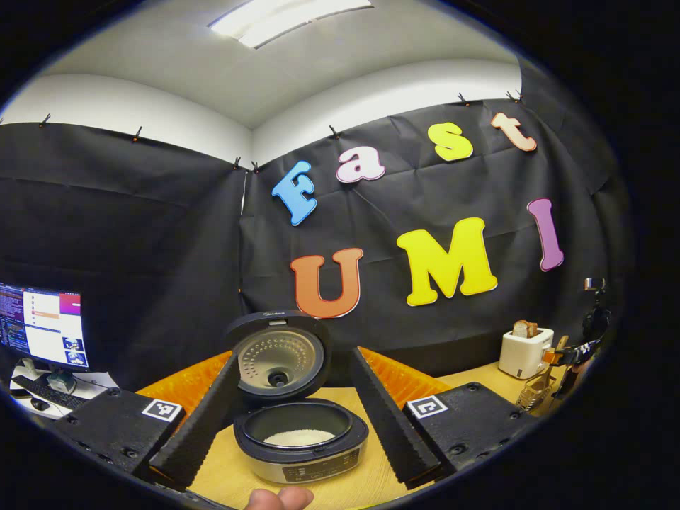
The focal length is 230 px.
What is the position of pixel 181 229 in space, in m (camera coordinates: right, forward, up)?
(-0.695, 0.812, 0.133)

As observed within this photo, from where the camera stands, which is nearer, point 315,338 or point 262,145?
point 315,338

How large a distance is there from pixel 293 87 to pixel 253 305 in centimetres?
216.9

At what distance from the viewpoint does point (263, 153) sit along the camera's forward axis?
167.8 centimetres

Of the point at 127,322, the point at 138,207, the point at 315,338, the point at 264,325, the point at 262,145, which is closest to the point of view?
the point at 264,325

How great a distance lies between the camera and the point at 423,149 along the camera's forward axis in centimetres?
80.8

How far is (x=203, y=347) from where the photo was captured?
2.482 ft

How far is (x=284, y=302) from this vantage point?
910mm

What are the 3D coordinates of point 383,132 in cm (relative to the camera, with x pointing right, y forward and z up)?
(23.4, 90.6, 64.6)

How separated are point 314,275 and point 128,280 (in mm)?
773

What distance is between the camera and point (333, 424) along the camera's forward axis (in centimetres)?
33.2

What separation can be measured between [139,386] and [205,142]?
1961mm

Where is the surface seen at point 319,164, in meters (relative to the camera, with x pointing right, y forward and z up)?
(-0.087, 1.029, 0.508)

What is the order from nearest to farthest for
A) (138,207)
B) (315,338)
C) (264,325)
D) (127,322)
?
(264,325) → (315,338) → (127,322) → (138,207)

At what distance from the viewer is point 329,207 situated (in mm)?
960

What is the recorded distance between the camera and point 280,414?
34.9cm

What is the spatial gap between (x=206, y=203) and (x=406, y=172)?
0.946 m

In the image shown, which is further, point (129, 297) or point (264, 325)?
point (129, 297)

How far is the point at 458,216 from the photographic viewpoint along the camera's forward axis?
0.719 metres

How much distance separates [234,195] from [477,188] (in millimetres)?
1186

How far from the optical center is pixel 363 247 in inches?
33.63

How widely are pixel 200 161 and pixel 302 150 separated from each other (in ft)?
1.872

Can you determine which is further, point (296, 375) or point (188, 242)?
point (188, 242)
